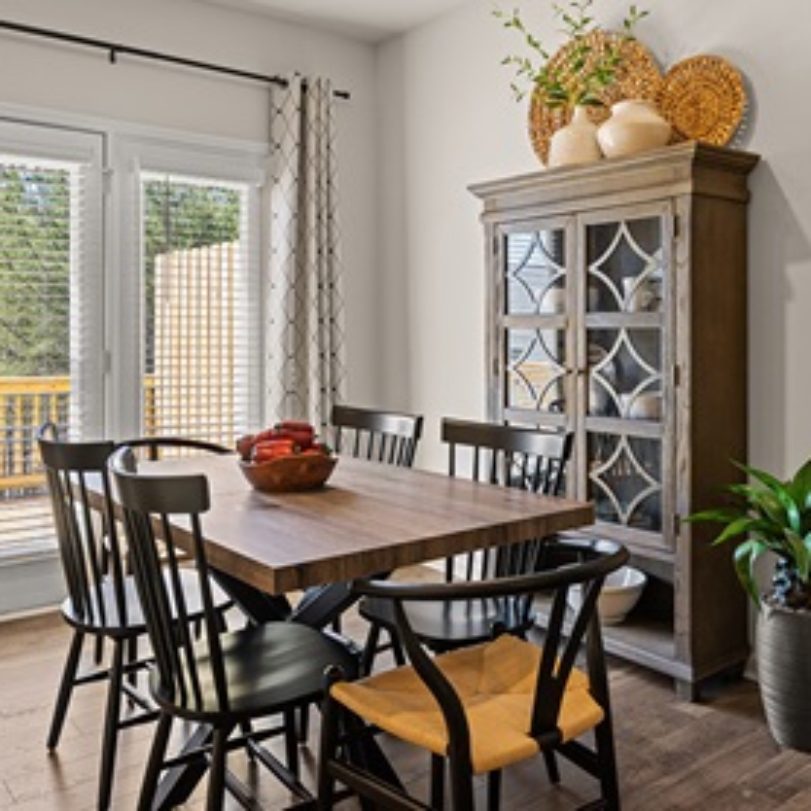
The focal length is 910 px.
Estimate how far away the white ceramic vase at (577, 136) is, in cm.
327.3
